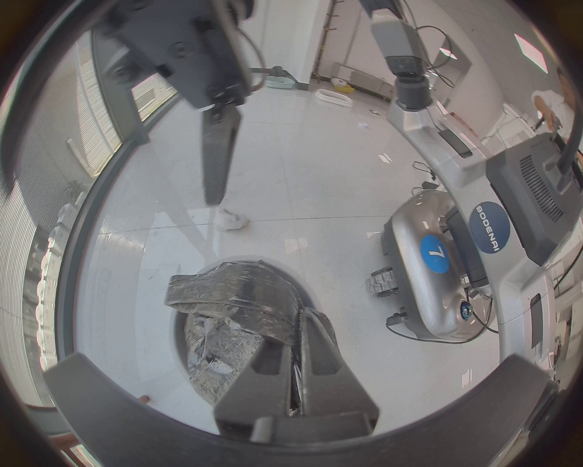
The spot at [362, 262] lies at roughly 52.7 centimeters from the camera.
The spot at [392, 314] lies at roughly 44.2 centimeters from the camera.
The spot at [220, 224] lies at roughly 47.2 centimeters from the camera.
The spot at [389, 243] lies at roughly 39.4 centimeters from the camera.
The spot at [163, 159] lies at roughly 57.2 centimeters from the camera.
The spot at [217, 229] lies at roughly 48.1 centimeters from the camera.
